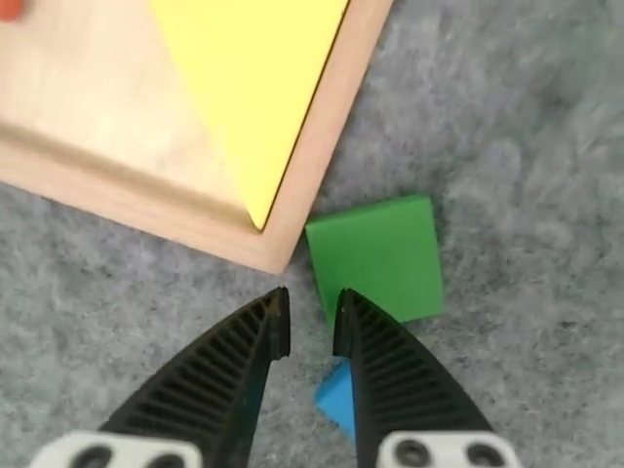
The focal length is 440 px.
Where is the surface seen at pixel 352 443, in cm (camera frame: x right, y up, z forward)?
(1.1, -6.9, 14.6)

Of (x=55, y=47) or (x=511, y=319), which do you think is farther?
(x=511, y=319)

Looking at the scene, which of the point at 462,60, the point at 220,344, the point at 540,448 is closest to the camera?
the point at 220,344

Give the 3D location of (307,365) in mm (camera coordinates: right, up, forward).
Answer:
(-4, -42, 140)

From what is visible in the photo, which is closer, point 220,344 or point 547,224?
point 220,344

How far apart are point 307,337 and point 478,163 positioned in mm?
74

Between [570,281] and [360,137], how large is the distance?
8.0cm

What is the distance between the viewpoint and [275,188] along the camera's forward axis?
4.69 inches

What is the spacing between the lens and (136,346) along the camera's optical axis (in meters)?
0.136

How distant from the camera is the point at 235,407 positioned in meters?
0.085

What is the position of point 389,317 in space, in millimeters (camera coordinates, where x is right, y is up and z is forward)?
(18, -21, 111)

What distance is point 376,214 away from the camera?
12.2 cm

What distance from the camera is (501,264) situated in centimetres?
13.6

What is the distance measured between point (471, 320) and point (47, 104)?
13.7 centimetres

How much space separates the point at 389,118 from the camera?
0.125m

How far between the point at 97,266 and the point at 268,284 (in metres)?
0.051

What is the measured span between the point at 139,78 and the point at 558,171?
121mm

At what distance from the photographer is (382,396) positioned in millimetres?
88

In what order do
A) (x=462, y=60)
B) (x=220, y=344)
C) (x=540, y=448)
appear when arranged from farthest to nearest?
1. (x=540, y=448)
2. (x=462, y=60)
3. (x=220, y=344)

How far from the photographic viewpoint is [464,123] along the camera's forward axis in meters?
0.126

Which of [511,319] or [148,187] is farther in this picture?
[511,319]

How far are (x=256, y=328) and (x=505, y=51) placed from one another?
0.101 metres

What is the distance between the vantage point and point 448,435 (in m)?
0.075
